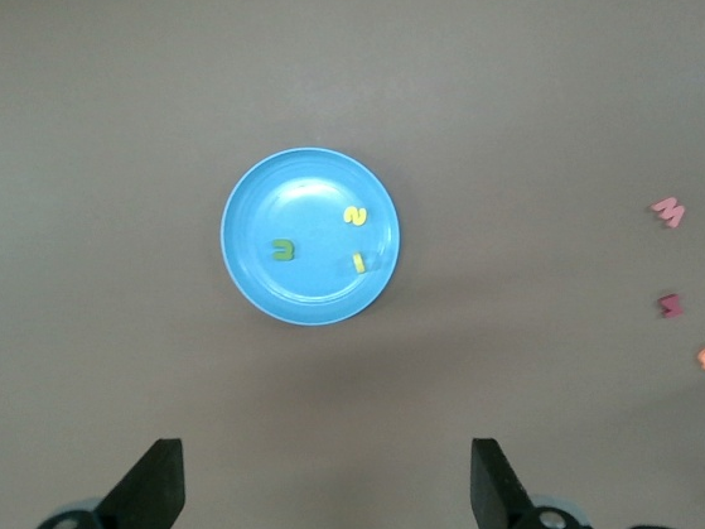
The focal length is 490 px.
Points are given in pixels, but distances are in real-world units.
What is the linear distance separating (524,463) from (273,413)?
316 millimetres

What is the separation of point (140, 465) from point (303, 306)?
43.1 centimetres

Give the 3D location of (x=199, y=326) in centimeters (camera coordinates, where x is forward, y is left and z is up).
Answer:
(58.3, 18.1, -7.3)

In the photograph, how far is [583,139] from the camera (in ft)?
1.774

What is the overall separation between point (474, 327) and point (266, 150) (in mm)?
316

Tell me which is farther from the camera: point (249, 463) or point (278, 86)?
point (249, 463)

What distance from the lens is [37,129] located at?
0.554 meters

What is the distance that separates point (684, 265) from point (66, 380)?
750 millimetres

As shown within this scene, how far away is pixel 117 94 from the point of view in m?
0.546

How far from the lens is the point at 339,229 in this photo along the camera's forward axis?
0.558 m

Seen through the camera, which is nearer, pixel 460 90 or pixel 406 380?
pixel 460 90

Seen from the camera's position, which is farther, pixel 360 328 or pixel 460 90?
pixel 360 328

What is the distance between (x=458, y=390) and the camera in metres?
0.587

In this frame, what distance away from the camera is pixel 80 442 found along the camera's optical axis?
1.998 ft

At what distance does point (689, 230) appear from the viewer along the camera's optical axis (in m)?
0.552

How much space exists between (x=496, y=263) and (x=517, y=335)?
0.298 feet

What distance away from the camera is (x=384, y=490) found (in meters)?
0.608

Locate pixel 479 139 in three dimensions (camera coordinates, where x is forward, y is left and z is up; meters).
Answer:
(0.544, -0.143, 0.140)

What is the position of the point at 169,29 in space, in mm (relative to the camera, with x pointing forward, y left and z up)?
(535, 200, 257)

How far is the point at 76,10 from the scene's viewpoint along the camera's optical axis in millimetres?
534

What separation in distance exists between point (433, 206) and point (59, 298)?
17.86 inches
